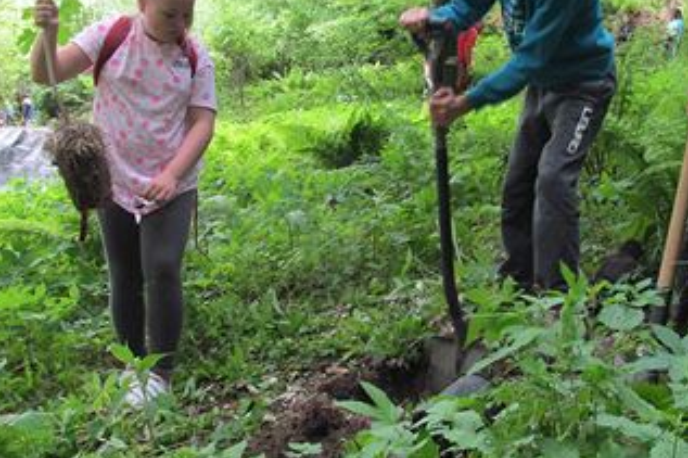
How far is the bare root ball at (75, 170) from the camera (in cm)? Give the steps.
Opposite edges: (62, 121), (103, 203)
Physical span ~ 37.8 cm
Span in pixels = sqrt((103 - 62)**2 + (203 - 121)**2) = 92 px
Focal length ~ 790 px
Depth = focal length * physical span / span in pixels = 790 * 37.8 / 92 = 324.6 cm
